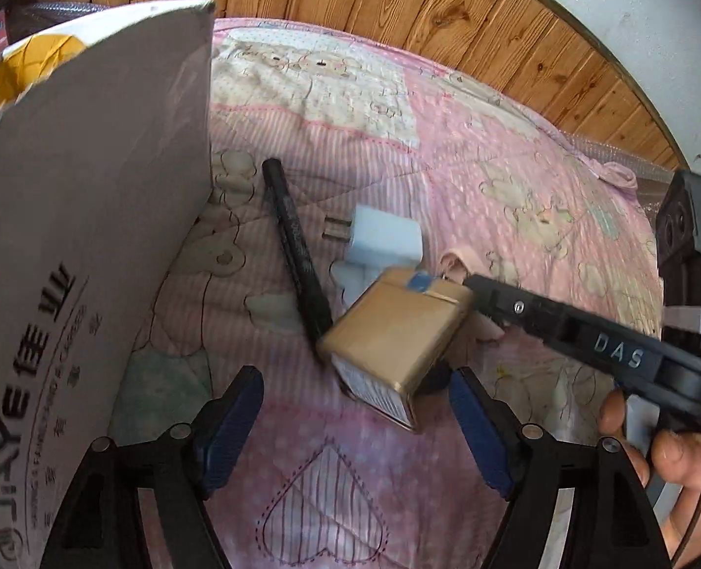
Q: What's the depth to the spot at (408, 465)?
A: That's 127 millimetres.
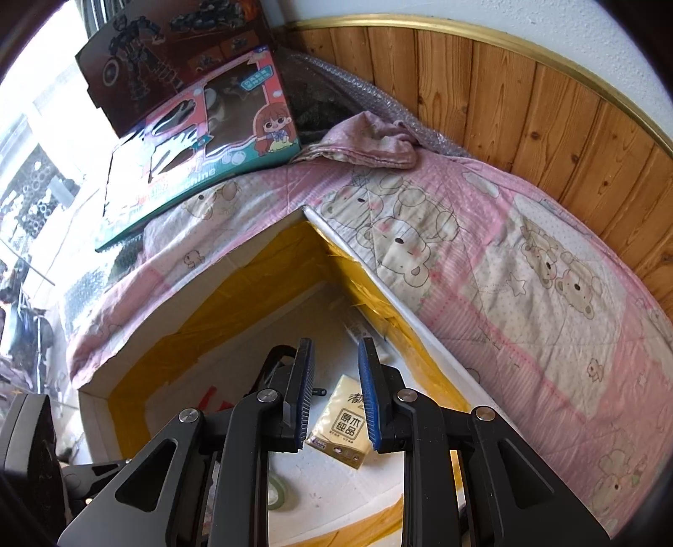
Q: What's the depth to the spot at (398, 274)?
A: That's 285 millimetres.
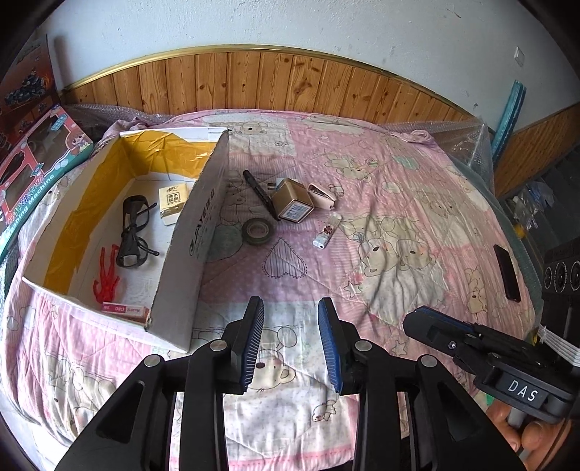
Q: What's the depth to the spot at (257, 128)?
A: That's 531 millimetres.
